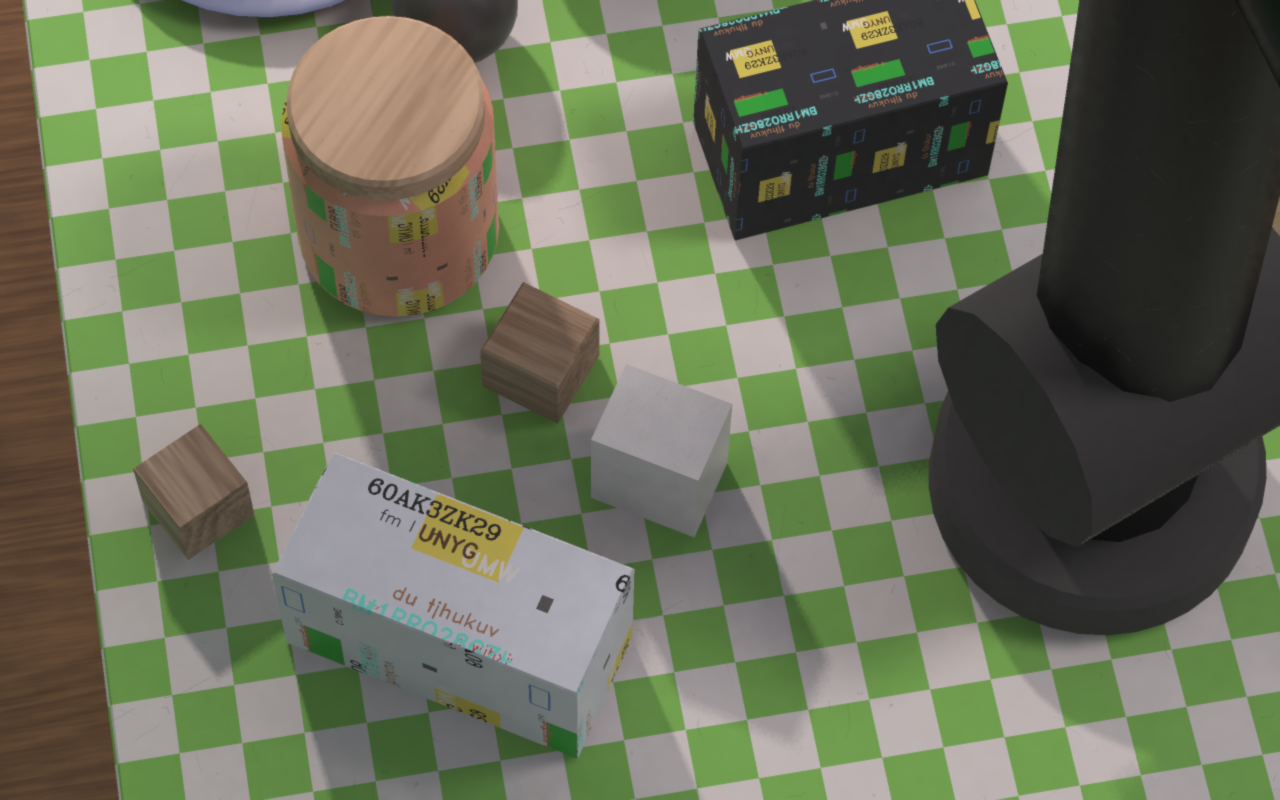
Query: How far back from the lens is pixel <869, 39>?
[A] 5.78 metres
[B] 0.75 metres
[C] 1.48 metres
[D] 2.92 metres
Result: C
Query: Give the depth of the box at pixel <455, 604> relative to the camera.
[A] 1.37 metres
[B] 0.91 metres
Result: A
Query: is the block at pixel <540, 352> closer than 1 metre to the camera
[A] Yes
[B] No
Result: B
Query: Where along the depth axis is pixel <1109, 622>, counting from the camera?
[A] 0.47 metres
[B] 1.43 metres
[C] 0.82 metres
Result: B
